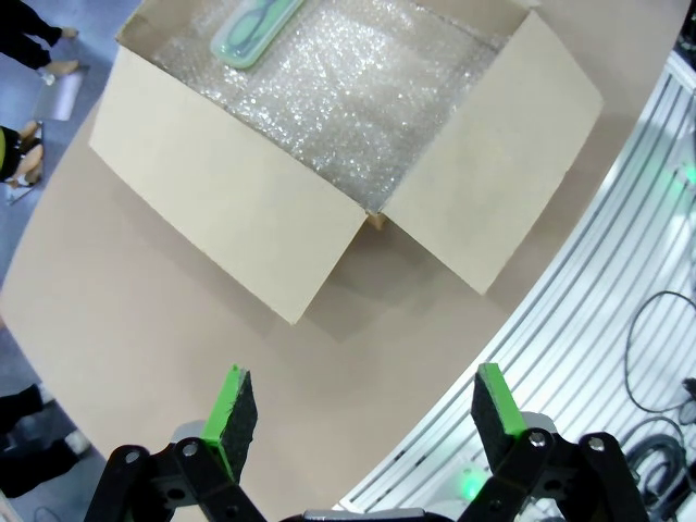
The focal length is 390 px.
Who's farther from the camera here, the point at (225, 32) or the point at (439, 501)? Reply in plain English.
My answer is the point at (439, 501).
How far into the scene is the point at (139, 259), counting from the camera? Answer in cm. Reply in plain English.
The point at (139, 259) sits about 44.0 centimetres away.
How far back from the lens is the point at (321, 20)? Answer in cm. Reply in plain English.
It's 40.2 centimetres away.
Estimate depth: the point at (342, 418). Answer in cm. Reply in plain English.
That's 40.9 centimetres.
